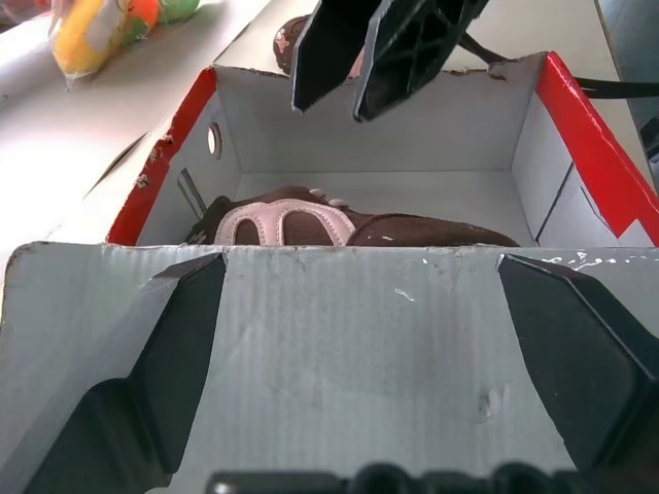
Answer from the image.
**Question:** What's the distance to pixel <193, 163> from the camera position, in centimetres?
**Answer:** 19.5

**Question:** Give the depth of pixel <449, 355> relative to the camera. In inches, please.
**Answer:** 4.4

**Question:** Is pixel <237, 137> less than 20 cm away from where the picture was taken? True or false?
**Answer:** false

